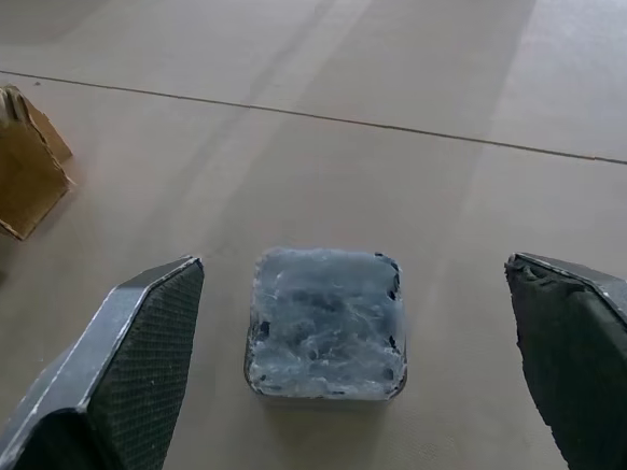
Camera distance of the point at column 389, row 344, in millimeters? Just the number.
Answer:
106
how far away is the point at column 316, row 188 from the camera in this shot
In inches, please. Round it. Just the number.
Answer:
7
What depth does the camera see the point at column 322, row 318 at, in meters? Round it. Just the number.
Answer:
0.11
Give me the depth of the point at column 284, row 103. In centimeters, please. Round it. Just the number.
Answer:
20
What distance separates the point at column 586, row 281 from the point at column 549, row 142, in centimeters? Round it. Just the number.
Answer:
14
